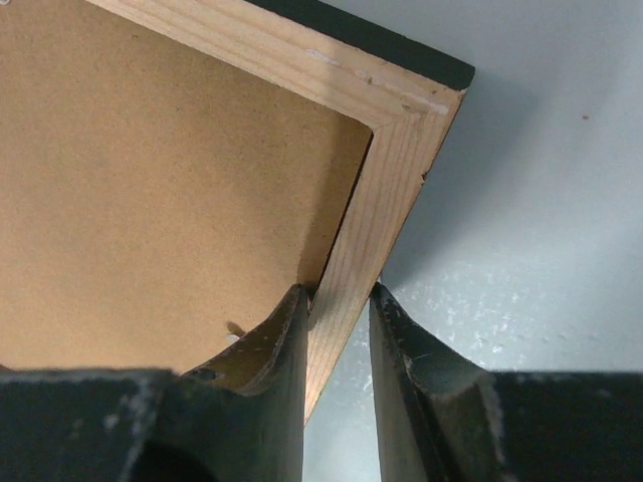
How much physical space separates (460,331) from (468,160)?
2.59 inches

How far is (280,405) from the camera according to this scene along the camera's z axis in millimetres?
76

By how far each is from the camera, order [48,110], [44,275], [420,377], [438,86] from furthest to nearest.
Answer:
[44,275] → [48,110] → [438,86] → [420,377]

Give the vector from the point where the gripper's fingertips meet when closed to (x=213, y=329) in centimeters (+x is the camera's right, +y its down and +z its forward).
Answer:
(-5.5, 2.2, 4.7)

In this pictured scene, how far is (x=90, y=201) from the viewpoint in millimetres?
175

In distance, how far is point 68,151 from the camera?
0.534ft

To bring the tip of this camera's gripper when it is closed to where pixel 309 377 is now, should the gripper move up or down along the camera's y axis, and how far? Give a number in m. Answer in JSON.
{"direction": "down", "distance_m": 0.037}

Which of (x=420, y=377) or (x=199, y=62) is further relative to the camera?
(x=199, y=62)

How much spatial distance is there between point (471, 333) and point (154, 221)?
0.408 ft

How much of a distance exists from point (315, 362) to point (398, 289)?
4.5 cm

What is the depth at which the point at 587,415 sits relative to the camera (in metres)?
0.031

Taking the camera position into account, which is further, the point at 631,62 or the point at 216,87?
the point at 216,87

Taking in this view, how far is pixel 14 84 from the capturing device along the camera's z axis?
0.504 ft

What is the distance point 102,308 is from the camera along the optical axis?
222 millimetres

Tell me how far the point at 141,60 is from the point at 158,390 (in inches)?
4.68

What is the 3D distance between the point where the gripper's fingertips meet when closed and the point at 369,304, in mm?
15

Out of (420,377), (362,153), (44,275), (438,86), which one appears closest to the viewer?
(420,377)

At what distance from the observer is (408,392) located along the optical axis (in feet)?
0.223

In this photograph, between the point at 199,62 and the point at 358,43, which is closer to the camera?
the point at 358,43

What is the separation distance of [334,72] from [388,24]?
0.061 ft

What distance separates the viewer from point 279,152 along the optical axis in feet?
0.418

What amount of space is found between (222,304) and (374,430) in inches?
3.90

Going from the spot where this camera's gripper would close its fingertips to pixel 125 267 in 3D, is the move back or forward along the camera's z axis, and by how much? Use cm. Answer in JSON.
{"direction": "forward", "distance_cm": 4.5}

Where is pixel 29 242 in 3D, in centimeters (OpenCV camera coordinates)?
(-14.0, 0.1, 21.3)

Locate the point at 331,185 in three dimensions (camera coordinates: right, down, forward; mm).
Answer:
(3, -16, 127)

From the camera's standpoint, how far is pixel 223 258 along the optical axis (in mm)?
165

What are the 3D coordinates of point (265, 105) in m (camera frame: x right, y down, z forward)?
(-0.015, -0.037, 0.120)
